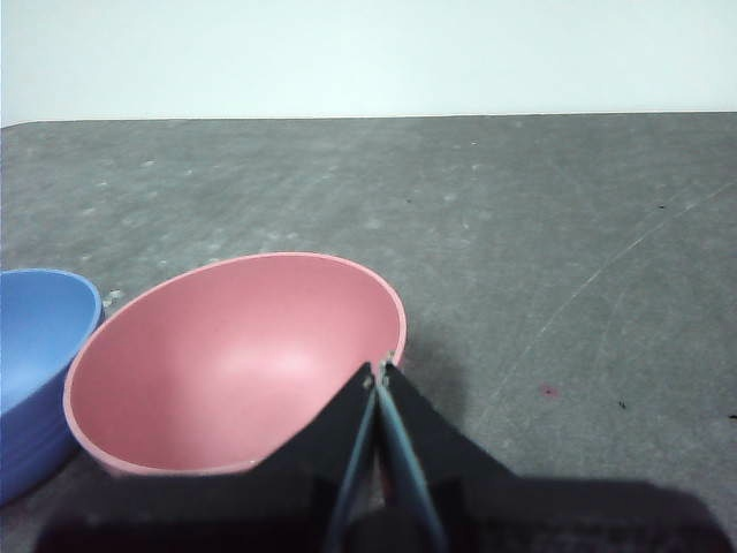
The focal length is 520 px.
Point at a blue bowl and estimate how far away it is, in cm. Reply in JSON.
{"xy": [35, 346], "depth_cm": 31.9}
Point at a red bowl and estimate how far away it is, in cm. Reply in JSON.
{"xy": [230, 363], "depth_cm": 28.5}
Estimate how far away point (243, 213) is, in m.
0.52
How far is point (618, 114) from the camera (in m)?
0.68
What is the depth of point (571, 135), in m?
0.63
